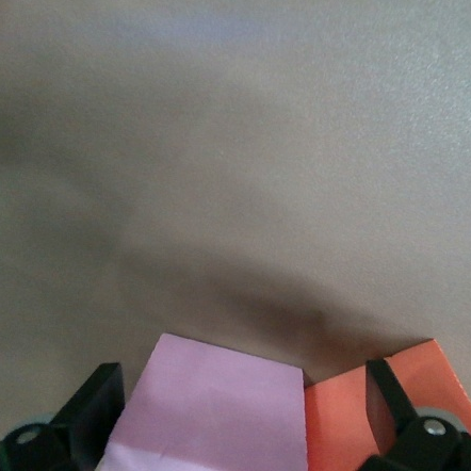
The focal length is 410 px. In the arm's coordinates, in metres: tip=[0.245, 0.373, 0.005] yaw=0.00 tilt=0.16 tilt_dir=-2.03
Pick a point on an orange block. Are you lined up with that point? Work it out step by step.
Orange block: pixel (340, 439)
Where the gripper would land: (246, 367)
Gap right in the image ≈ 0.036 m
Gap up in the image ≈ -0.017 m
Image right, in the arm's axes = (cos(yaw), sin(yaw)) = (cos(0.00), sin(0.00)) = (1.000, 0.000)
Image up, in the arm's axes = (-sin(yaw), cos(yaw)) = (0.000, 1.000)
Move = gap right × image right + gap up × image up = 0.036 × (1.000, 0.000) + (-0.017) × (0.000, 1.000) = (0.036, -0.017) m
New position = tip + move = (0.245, 0.373) + (0.036, -0.017) = (0.281, 0.356) m
Distance to move = √(0.036² + (-0.017)²) = 0.040 m
Lined up (within 0.02 m)? 0.040 ≥ 0.02, so no
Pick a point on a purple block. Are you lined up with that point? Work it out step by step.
Purple block: pixel (210, 407)
Where the gripper would land: (246, 367)
Gap right in the image ≈ -0.010 m
Gap up in the image ≈ 0.000 m
Image right, in the arm's axes = (cos(yaw), sin(yaw)) = (cos(0.00), sin(0.00)) = (1.000, 0.000)
Image up, in the arm's axes = (-sin(yaw), cos(yaw)) = (0.000, 1.000)
Move = gap right × image right + gap up × image up = -0.010 × (1.000, 0.000) + 0.000 × (0.000, 1.000) = (-0.010, 0.000) m
New position = tip + move = (0.245, 0.373) + (-0.010, 0.000) = (0.235, 0.373) m
Distance to move = √((-0.010)² + 0.000²) = 0.010 m
Lined up (within 0.02 m)? 0.010 < 0.02, so yes
